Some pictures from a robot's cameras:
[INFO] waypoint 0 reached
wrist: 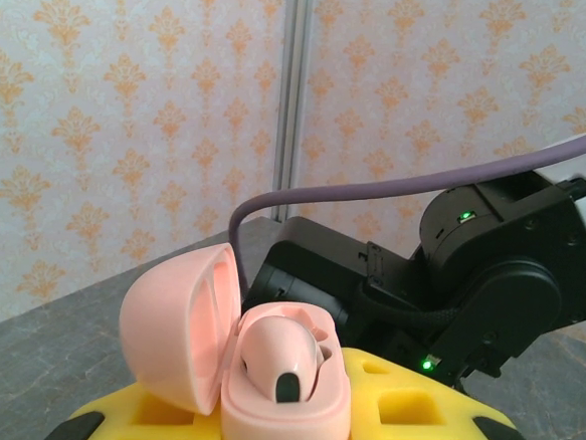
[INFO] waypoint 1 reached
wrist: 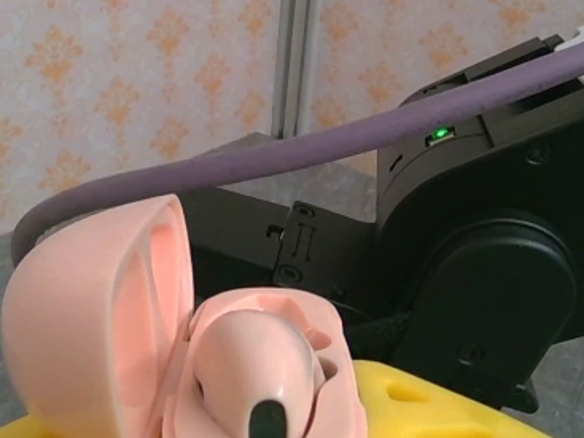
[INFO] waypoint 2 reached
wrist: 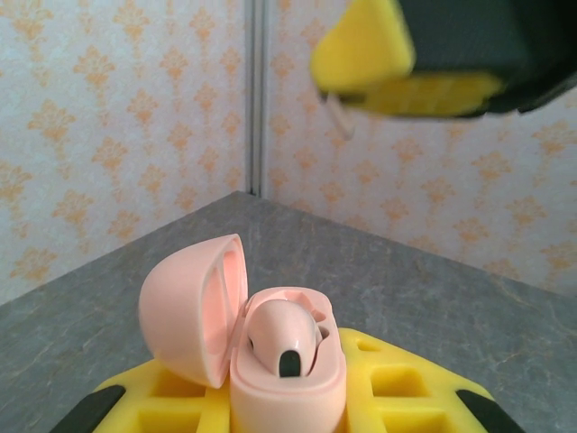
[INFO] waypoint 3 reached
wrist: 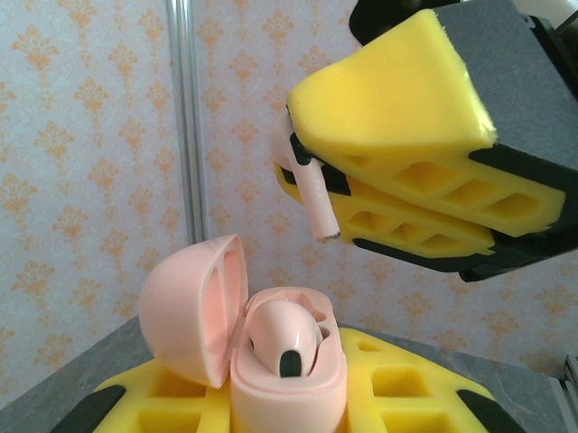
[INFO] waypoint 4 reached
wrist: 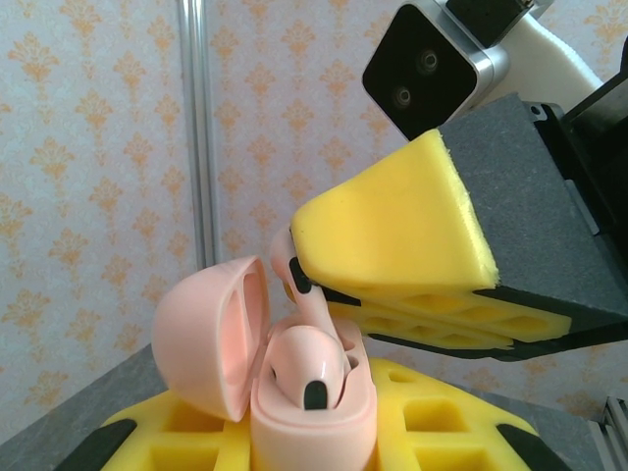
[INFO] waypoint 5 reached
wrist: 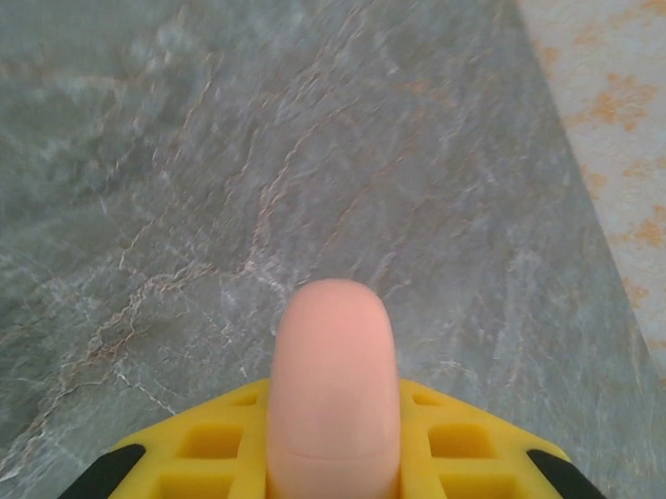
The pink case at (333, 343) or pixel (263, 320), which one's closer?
the pink case at (333, 343)

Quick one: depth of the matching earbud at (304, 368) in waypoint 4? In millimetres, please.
about 57 millimetres

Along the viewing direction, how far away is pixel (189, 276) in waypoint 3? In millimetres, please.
about 60 millimetres

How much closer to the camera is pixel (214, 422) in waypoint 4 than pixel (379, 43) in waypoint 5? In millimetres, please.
153 millimetres

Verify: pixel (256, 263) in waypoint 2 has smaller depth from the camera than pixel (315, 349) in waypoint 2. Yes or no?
no

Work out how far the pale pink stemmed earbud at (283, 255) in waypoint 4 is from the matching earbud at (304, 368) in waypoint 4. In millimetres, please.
about 30 millimetres

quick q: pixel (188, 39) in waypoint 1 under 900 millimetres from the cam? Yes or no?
yes

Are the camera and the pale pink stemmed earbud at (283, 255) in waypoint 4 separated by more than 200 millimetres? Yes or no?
no

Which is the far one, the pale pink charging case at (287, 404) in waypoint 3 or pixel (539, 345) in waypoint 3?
pixel (539, 345) in waypoint 3

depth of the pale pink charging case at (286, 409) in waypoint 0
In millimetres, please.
about 54 millimetres

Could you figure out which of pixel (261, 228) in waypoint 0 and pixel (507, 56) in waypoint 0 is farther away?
pixel (261, 228) in waypoint 0

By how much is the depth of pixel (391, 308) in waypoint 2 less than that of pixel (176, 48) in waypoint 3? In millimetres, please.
178 millimetres

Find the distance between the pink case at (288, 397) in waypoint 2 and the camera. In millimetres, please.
about 51 millimetres

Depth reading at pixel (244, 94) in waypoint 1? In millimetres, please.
about 799 millimetres

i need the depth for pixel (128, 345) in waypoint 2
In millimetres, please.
about 421 millimetres

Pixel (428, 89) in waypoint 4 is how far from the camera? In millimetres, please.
about 138 millimetres

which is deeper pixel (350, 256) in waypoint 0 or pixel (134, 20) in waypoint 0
pixel (134, 20) in waypoint 0

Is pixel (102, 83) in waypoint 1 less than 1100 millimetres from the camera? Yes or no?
yes

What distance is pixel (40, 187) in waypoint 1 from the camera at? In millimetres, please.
about 599 millimetres

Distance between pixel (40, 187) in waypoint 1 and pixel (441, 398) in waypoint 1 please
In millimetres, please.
about 587 millimetres

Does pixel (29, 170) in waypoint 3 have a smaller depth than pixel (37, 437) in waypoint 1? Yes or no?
no

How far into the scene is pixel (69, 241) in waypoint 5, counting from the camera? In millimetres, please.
about 114 millimetres

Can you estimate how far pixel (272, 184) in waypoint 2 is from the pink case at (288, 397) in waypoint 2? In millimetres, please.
about 814 millimetres

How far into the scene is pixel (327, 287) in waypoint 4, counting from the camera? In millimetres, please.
about 85 millimetres

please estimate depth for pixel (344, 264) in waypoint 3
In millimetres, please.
about 702 millimetres

